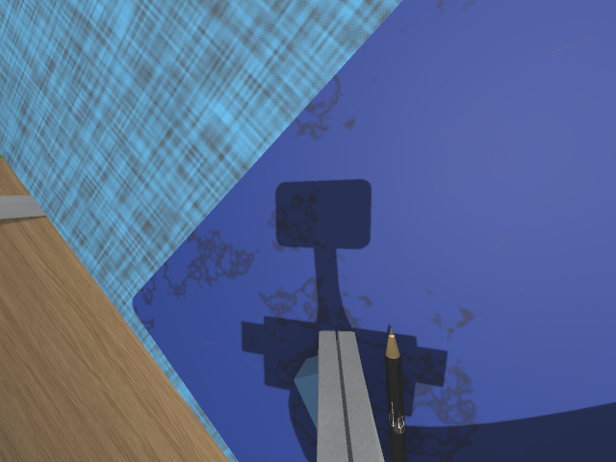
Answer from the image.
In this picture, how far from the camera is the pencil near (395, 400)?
about 190 millimetres
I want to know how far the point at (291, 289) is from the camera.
about 216 millimetres
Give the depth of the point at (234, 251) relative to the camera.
about 229 millimetres
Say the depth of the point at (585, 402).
about 162 millimetres
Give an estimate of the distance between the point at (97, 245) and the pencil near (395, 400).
about 301 millimetres
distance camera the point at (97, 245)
about 283 millimetres
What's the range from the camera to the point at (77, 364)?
about 1356 millimetres
